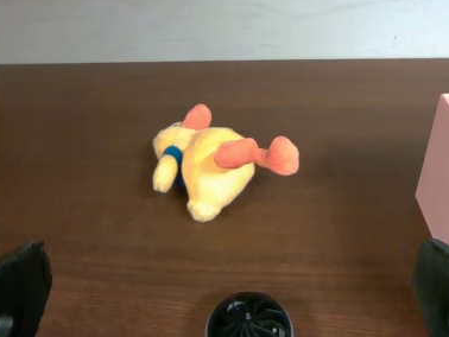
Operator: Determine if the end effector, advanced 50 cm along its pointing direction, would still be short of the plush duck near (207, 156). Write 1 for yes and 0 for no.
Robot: 0
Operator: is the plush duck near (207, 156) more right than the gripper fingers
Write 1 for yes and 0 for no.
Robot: 0
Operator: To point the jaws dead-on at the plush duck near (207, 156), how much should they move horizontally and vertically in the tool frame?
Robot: 2.2 cm to the left / 9.1 cm down
